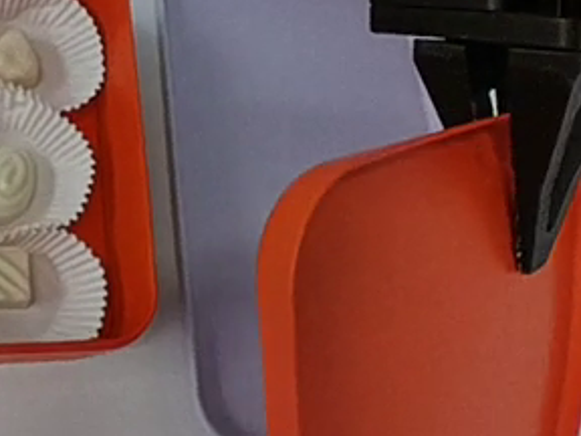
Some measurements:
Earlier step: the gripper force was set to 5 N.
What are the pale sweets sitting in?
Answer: The pale sweets are sitting in white pleated paper cups inside a red-orange tray.
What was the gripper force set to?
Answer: The gripper force was set to 5 N.
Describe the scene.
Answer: A black gripper holds the edge of a red-orange, shallow tray-like piece on the right. Beneath it is a flat lilac tray, and on the left is a red-orange tray with three pale sweets in white pleated paper cups. Everything is on a light surface.
Quick check: how far is the flat lilac tray at (273, 130) from the orange lid at (424, 372), in millimeters? Tell me briefly.
Answer: Close to 255 millimeters.
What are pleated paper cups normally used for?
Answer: They are normally used to hold individual sweets or small baked treats.
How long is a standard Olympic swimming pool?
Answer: A standard Olympic swimming pool is 50 metres long.
